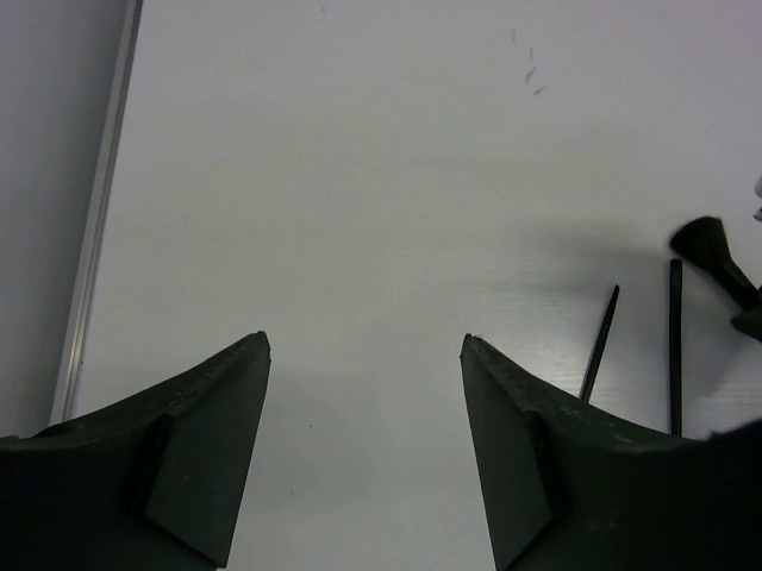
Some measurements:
Looking at this photo directly, which side of the picture is the thin black stick seen at (597, 356) on, left or right?
Options: right | left
=> right
If the camera pans left, will the thin black stick seen at (597, 356) drift toward the middle of the frame?
Options: no | yes
=> no
